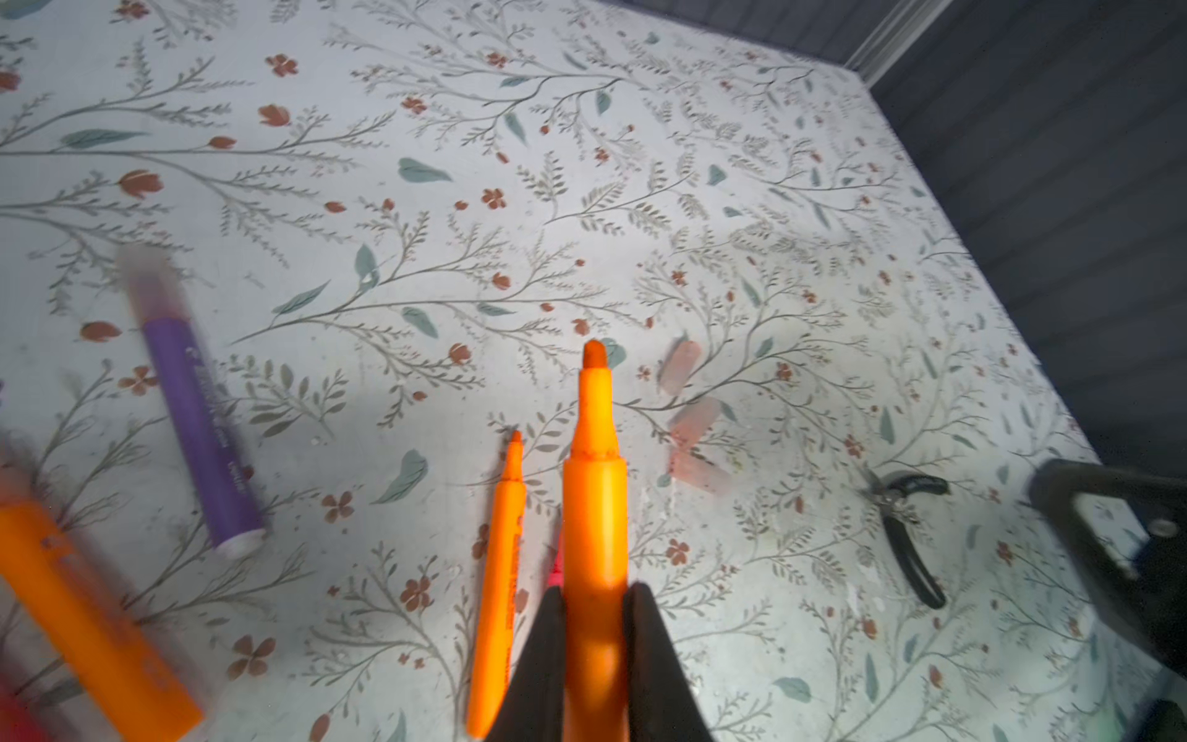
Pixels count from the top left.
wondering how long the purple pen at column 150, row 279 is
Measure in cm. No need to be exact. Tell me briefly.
Around 14 centimetres long.

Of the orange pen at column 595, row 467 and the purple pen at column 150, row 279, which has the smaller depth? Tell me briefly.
The orange pen, it seems.

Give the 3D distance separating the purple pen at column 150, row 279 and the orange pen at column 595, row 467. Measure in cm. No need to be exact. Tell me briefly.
21 centimetres

